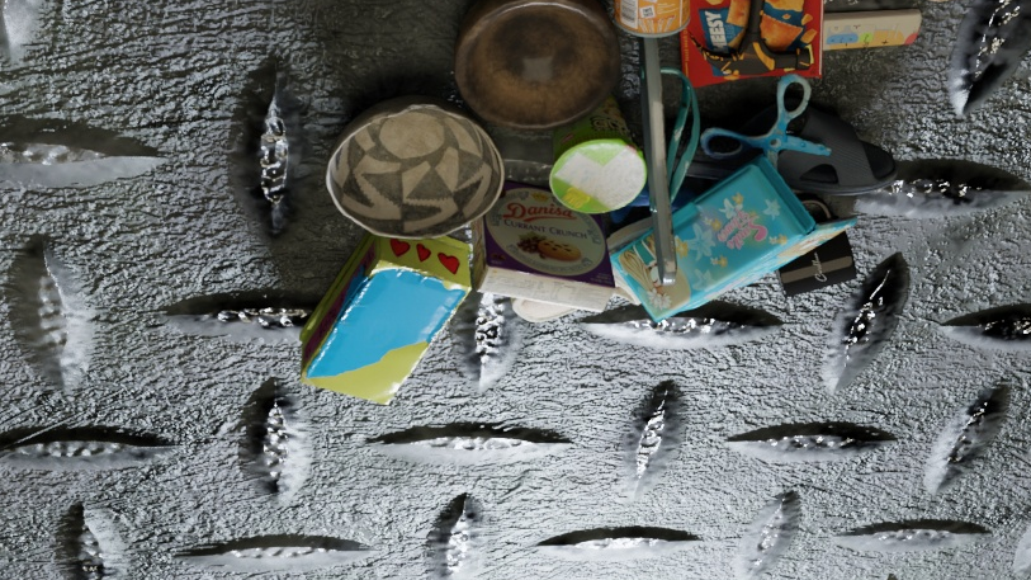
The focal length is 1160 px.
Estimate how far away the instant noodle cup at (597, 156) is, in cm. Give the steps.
Edge pixels: (572, 124), (615, 210)
Physical span parallel to the image plane ≈ 10.0 cm
Span in pixels = sqrt((615 - 572)^2 + (210 - 124)^2) = 96 px
Depth = focal length * physical span / span in pixels = 1160 * 10.0 / 96 = 120.8 cm
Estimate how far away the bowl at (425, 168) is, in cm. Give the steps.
Edge pixels: (326, 168), (504, 168)
Physical span parallel to the image plane ≈ 18.3 cm
Span in pixels = 504 - 326 = 178 px
Depth = focal length * physical span / span in pixels = 1160 * 18.3 / 178 = 119.3 cm
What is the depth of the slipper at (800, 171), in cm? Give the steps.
Edge pixels: (696, 153), (897, 174)
Physical span parallel to the image plane ≈ 21.6 cm
Span in pixels = sqrt((897 - 696)^2 + (174 - 153)^2) = 202 px
Depth = focal length * physical span / span in pixels = 1160 * 21.6 / 202 = 124.0 cm
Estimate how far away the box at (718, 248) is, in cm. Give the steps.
Edge pixels: (613, 274), (856, 220)
Physical span parallel to the image plane ≈ 26.3 cm
Span in pixels = sqrt((856 - 613)^2 + (274 - 220)^2) = 249 px
Depth = focal length * physical span / span in pixels = 1160 * 26.3 / 249 = 122.5 cm
